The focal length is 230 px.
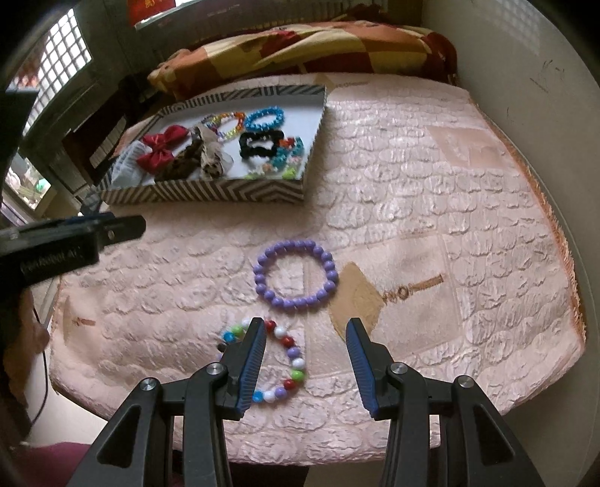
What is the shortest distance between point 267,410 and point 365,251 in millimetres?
151

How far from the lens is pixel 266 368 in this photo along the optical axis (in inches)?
6.32

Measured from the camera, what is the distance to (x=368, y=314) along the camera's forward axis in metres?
0.170

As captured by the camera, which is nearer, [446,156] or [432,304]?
[432,304]

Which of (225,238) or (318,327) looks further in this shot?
(225,238)

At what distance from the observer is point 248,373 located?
81 mm

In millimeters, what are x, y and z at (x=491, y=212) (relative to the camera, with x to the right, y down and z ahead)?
(220, -60, 198)

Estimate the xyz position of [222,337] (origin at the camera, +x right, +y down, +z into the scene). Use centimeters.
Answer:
(-6.3, 5.8, 17.0)

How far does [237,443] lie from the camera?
13.4cm

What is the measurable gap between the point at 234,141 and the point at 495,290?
359mm

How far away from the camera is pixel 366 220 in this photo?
0.205 metres

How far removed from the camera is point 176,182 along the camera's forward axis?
203 mm

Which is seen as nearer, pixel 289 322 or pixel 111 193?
pixel 289 322

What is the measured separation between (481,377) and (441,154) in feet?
0.875

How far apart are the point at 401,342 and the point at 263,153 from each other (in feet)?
0.768

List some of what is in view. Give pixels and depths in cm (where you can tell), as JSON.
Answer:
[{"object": "pink quilted bedspread", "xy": [431, 195], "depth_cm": 21.4}, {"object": "purple bead bracelet", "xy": [296, 275]}, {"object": "striped tray", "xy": [210, 189], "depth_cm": 21.0}, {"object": "multicoloured bead bracelet", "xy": [273, 363]}]

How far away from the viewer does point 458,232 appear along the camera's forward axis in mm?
192

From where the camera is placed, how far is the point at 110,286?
0.204m
